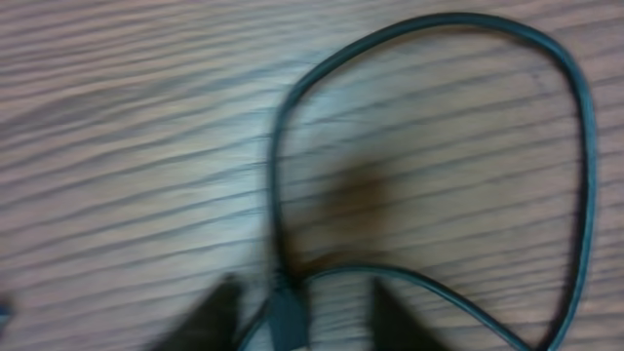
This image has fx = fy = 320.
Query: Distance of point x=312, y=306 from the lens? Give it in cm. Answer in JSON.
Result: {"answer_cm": 13.4}
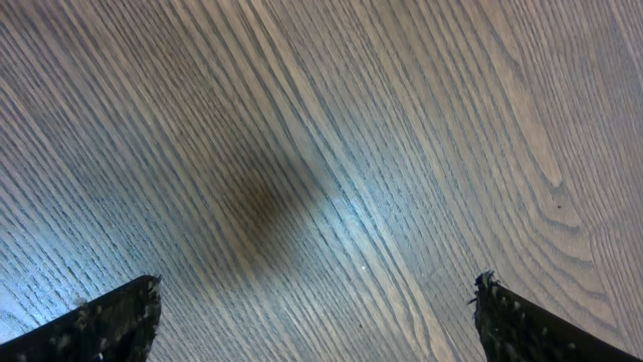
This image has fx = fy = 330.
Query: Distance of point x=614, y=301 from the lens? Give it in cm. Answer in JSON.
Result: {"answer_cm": 24.3}
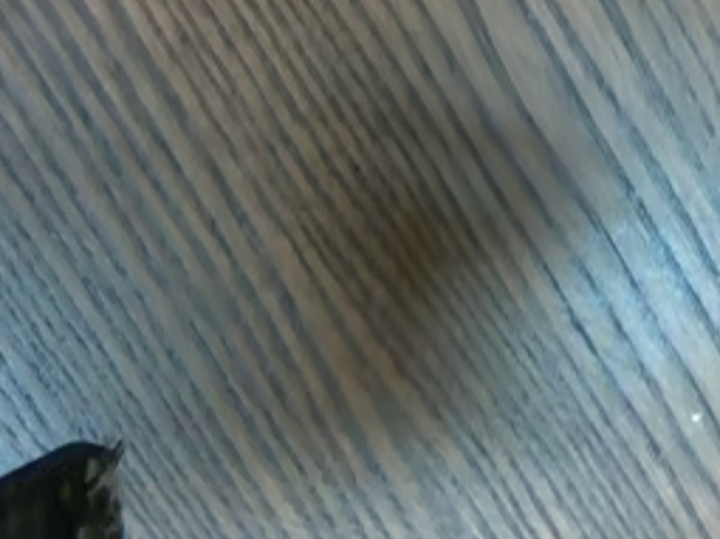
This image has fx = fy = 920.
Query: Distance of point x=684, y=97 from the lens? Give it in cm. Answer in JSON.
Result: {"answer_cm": 16.5}
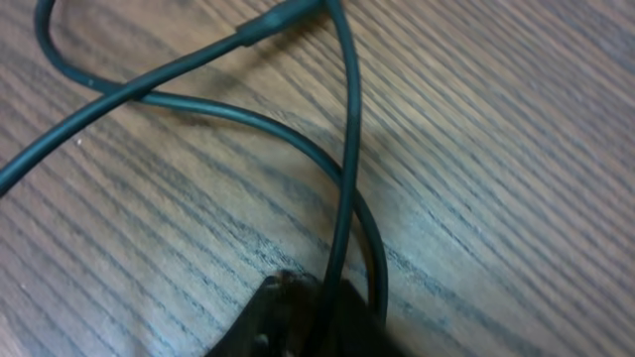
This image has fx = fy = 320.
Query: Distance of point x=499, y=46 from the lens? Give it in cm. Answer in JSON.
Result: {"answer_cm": 11.0}
